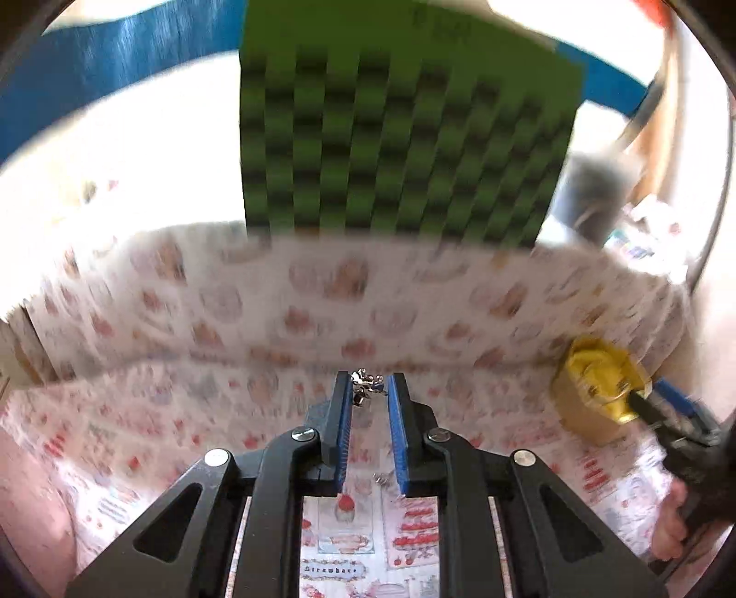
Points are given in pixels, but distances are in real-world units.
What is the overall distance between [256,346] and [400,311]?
130 millimetres

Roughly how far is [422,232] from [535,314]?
0.512 ft

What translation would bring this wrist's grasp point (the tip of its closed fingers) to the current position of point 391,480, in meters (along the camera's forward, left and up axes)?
(0.036, -0.017, -0.084)

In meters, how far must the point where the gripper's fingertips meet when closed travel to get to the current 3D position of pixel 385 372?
0.119

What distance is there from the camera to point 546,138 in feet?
0.385

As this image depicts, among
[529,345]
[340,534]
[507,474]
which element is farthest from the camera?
[529,345]

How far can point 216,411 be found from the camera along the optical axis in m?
0.189

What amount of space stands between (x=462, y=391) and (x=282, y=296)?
6.83 inches

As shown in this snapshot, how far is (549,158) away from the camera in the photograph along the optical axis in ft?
0.413

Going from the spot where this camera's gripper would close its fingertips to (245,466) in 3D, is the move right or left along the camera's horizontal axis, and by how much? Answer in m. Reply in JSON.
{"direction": "left", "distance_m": 0.035}

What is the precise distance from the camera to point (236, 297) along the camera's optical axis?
20.4 cm

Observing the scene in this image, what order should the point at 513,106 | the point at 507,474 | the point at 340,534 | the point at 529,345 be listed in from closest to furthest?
1. the point at 507,474
2. the point at 513,106
3. the point at 340,534
4. the point at 529,345

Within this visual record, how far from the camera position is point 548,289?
216 mm

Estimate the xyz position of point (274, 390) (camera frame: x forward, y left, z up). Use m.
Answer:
(0.214, 0.075, -0.068)

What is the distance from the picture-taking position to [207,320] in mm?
216

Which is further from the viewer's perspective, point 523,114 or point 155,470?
point 155,470

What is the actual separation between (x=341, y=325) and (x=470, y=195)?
0.459 feet

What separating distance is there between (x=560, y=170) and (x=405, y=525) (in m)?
0.245

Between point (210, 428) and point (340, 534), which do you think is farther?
point (210, 428)

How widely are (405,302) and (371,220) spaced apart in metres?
0.084

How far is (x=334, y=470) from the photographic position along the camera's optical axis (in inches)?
2.67

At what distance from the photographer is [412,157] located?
0.425ft

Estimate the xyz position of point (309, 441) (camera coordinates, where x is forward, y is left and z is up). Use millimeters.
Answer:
(74, 17, -39)

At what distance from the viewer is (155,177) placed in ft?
0.723

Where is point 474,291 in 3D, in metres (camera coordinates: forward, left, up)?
(0.214, -0.086, 0.012)

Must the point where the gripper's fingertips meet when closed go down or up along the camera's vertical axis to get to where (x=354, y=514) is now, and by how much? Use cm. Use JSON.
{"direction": "down", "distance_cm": 9.7}

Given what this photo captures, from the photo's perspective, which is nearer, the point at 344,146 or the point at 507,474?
the point at 507,474
